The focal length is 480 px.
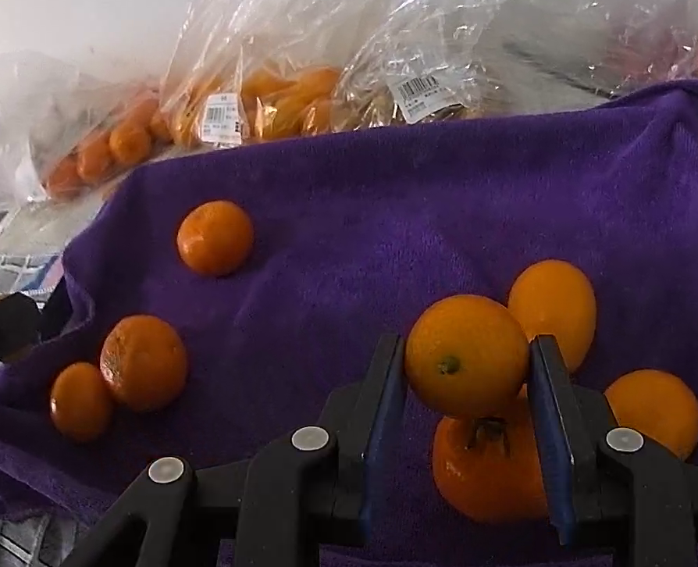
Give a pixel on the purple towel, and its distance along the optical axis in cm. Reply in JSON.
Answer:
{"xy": [380, 195], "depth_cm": 25.1}

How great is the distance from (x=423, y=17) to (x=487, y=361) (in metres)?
0.219

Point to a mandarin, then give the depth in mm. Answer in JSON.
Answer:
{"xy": [465, 354], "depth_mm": 104}

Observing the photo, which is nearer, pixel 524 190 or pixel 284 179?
pixel 524 190

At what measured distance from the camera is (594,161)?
20.5 centimetres

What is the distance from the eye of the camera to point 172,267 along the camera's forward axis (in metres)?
0.267

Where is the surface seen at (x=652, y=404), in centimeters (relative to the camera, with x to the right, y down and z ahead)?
(8.2, 3.7, 11.2)

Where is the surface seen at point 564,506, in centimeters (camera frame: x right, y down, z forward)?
(3.3, 3.8, 6.8)

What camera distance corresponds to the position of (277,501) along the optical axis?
0.071 m

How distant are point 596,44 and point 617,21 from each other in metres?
0.019

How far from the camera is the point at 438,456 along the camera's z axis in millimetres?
125

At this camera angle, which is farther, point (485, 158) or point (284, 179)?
point (284, 179)

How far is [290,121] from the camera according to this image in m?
0.310

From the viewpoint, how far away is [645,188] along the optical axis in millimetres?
183

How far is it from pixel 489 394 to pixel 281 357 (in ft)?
0.379

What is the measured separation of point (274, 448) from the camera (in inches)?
3.28

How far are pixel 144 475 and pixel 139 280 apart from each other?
212mm

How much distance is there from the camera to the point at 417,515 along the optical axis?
141 mm

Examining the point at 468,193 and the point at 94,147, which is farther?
the point at 94,147
